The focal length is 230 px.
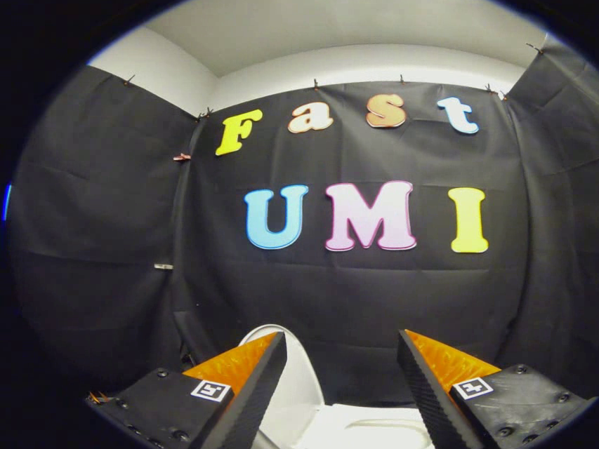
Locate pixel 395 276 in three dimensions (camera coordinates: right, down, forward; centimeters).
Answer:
(36.3, 22.5, 80.1)

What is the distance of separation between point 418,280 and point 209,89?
7.540 ft

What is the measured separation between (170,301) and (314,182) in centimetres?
110.6

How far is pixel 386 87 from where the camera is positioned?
1.127 meters

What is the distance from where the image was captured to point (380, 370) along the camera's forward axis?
0.731m

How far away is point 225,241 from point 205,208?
0.875 feet

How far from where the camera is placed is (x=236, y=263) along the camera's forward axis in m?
1.063

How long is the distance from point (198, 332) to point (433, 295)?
1223 mm

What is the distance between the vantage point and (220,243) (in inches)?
44.06

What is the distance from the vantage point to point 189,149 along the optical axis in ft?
4.621

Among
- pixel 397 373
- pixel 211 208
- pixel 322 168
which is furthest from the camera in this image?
pixel 211 208

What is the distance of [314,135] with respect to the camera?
1123 millimetres

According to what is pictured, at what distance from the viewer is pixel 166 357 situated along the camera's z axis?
98.8cm

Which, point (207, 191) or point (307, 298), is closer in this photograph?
point (307, 298)

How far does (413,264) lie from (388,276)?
0.111 m

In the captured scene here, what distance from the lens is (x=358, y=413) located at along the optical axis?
0.459 meters

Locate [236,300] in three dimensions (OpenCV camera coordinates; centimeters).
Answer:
(-32.1, 41.1, 103.8)

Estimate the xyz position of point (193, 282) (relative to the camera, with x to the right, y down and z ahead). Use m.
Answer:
(-0.604, 0.347, 1.153)

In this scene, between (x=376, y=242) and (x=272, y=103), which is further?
(x=272, y=103)

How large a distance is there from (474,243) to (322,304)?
0.697 metres

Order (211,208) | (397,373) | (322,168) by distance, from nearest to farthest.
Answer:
(397,373), (322,168), (211,208)

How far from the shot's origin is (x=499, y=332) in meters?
0.600
